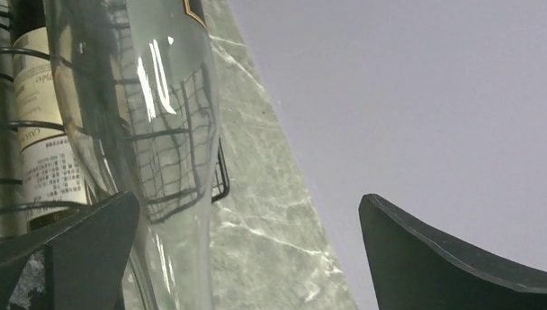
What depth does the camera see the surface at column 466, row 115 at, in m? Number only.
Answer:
0.410
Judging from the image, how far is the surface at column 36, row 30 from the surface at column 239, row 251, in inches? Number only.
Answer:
10.7
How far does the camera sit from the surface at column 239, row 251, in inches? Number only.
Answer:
16.2
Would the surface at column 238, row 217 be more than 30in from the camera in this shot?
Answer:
no
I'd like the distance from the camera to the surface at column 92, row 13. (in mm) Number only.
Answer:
192
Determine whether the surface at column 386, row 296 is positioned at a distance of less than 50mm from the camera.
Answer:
no
